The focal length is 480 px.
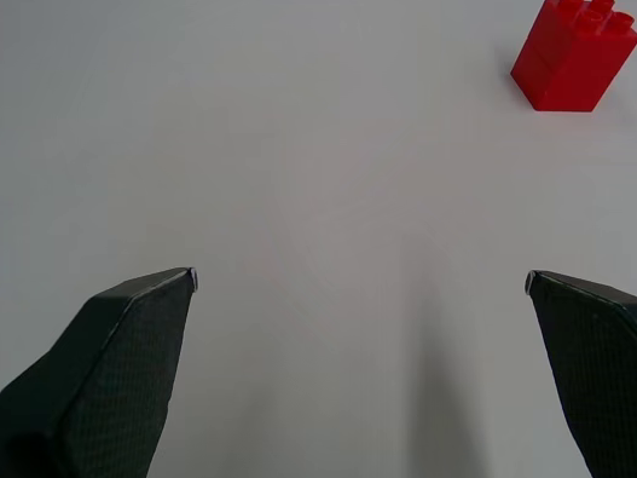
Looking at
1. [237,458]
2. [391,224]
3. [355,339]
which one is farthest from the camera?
[391,224]

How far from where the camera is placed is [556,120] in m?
0.215

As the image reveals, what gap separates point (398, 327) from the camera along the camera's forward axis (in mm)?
136

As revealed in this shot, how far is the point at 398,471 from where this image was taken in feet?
0.362

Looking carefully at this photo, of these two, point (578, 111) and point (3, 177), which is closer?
point (3, 177)

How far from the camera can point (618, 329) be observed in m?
0.068

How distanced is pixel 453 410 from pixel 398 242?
58 mm

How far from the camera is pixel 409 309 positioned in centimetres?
14.1

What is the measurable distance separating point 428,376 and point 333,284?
38 millimetres

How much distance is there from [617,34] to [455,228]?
0.121 metres

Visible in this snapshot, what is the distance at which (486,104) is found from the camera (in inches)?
8.55

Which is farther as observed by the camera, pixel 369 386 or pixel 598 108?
pixel 598 108

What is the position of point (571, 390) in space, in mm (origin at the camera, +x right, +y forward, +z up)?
(44, 81, -27)

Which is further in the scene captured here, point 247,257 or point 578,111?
point 578,111

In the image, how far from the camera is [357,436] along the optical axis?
4.51 inches

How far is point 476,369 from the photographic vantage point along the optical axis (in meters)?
0.129

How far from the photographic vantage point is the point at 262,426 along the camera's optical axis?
0.111 metres

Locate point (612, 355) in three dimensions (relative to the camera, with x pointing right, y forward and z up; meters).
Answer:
(0.044, 0.069, -0.018)

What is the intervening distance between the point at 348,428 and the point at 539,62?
191 mm

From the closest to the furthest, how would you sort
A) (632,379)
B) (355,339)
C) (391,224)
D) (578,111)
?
(632,379), (355,339), (391,224), (578,111)

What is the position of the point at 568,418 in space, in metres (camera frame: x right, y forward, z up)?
(0.044, 0.081, -0.032)

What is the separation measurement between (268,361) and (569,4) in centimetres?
19.9

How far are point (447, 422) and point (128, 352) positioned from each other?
84 millimetres
